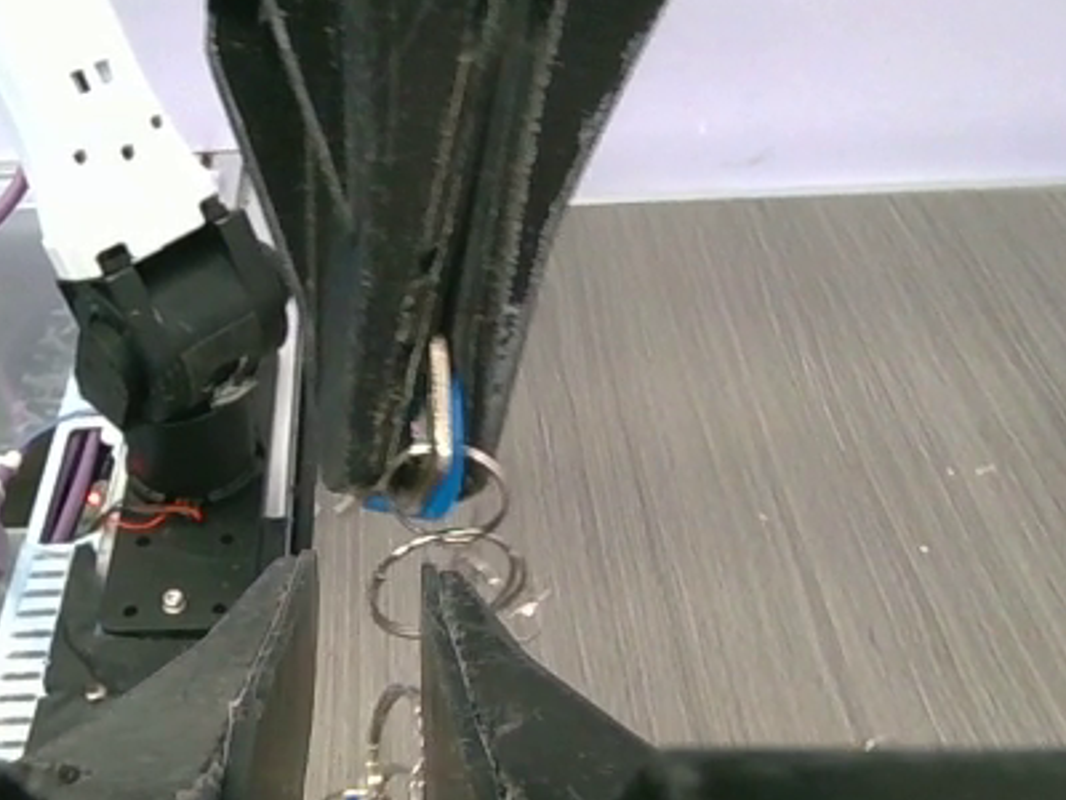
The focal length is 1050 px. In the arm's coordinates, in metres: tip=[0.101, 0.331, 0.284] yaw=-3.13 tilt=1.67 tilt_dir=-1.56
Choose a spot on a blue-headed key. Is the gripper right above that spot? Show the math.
Blue-headed key: at (449, 473)
Spot straight below the gripper: below the picture
Error right in the picture ≈ 0.013 m
Error up in the picture ≈ 0.005 m
Picture right, in the arm's axes = (cos(yaw), sin(yaw)) = (cos(-3.13), sin(-3.13)) = (-1.000, -0.012)
Picture up, in the arm's axes = (-sin(yaw), cos(yaw)) = (0.012, -1.000)
Move = error right * picture right + error up * picture up = 0.013 * (-1.000, -0.012) + 0.005 * (0.012, -1.000) = (-0.013, -0.005) m
New position = tip + move = (0.101, 0.331) + (-0.013, -0.005) = (0.088, 0.326) m
Length of the move = sqrt((-0.013)^2 + (-0.005)^2) = 0.014 m
Lined up (within 0.02 m)? 0.014 < 0.02, so yes
